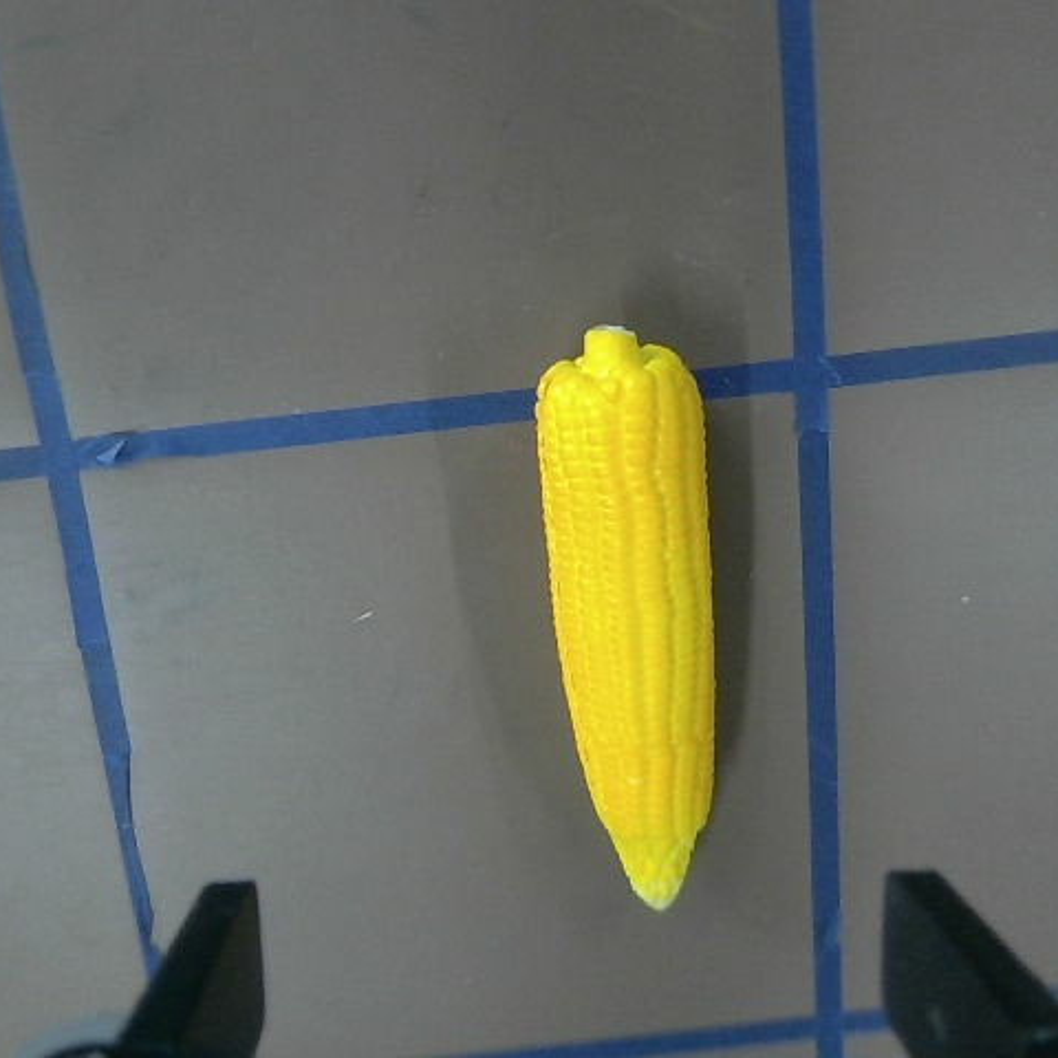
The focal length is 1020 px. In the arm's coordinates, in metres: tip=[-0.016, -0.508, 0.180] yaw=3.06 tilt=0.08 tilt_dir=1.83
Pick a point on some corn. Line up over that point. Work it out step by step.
Corn: pixel (620, 413)
Spot straight below the gripper: (515, 612)
Gap right in the image: about 0.027 m
Gap up in the image: about 0.067 m
Image right, in the arm's axes = (cos(yaw), sin(yaw)) = (cos(3.06), sin(3.06)) = (-0.997, 0.082)
Image up, in the arm's axes = (-sin(yaw), cos(yaw)) = (-0.082, -0.997)
Move = gap right * image right + gap up * image up = 0.027 * (-0.997, 0.082) + 0.067 * (-0.082, -0.997) = (-0.032, -0.065) m
New position = tip + move = (-0.016, -0.508) + (-0.032, -0.065) = (-0.048, -0.573) m
Length of the move = sqrt((-0.032)^2 + (-0.065)^2) = 0.072 m
Already lined up (within 0.02 m)? 0.072 >= 0.02, so no
